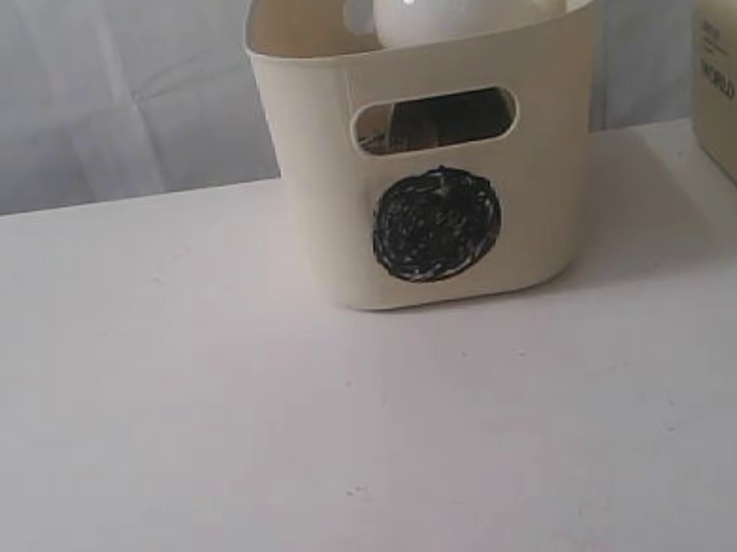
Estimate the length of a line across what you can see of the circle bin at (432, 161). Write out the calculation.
True size ≈ 15.8 cm
Edge pixels: (276, 146), (587, 146)
Size in the image = 587 - 276 = 311 px
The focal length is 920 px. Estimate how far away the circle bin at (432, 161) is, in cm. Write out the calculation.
Depth = focal length * true size / size in the image = 920 * 15.8 / 311 = 46.7 cm
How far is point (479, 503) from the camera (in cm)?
37.7
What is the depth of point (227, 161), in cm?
76.9
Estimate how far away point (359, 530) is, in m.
0.373
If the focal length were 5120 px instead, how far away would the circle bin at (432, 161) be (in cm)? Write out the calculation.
Depth = focal length * true size / size in the image = 5120 * 15.8 / 311 = 260.1 cm
